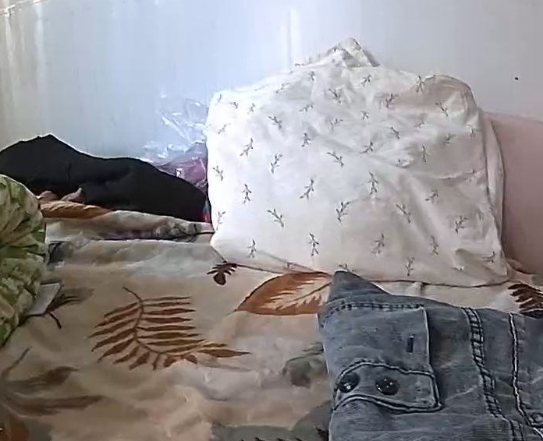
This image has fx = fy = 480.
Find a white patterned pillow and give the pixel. (x=356, y=182)
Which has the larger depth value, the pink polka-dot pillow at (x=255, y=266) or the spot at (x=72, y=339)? No pink polka-dot pillow in view, so I can't say.
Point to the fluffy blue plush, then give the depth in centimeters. I can't see the fluffy blue plush here.
